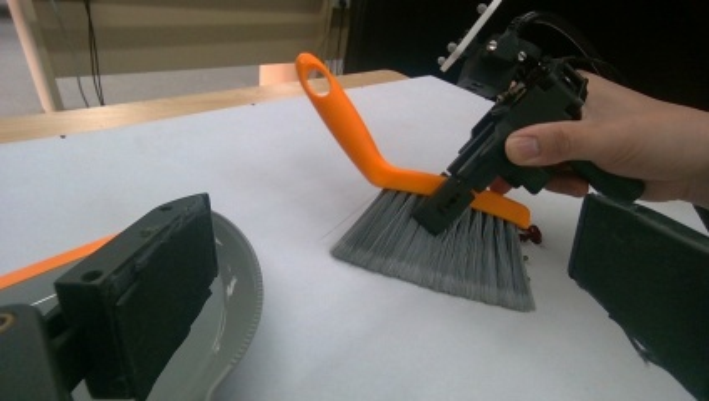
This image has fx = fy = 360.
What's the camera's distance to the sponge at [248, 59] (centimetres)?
I can't answer that: there isn't a sponge in the photo.
Locate the orange brush with one point.
[393, 177]
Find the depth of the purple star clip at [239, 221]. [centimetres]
I'd need a view that shows the purple star clip, and this one doesn't.
Estimate how far from the lens the point at [121, 54] is. [centimetres]
around 129.4 centimetres
